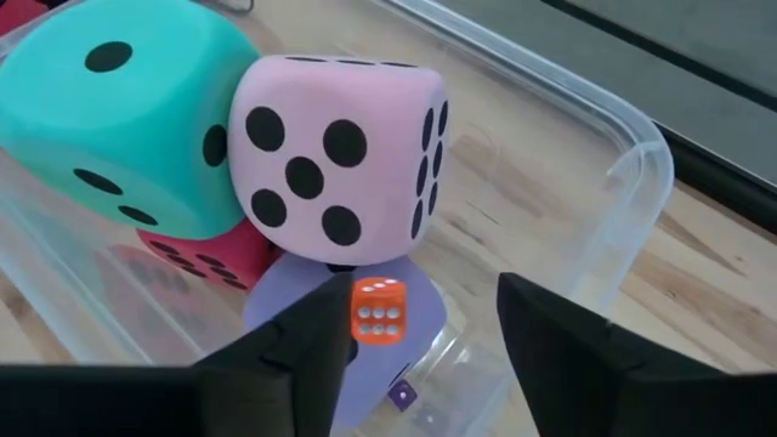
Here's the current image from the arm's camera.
To bring the camera into contact with one of the red die near 231,259 or the small orange die near 379,301, which needs less travel?

the small orange die

Reading the scene right to left like a line of text, which comes first, the red die near 231,259 or the small orange die near 379,301?

the small orange die

If someone who confuses left with right were asked to point at the object on the left here, which would they point at, the red die near 231,259 or the small orange die near 379,301?

the small orange die

Which would a lidar pulse from the camera bounce back from later: the red die near 231,259 or the small orange die near 379,301?

the red die

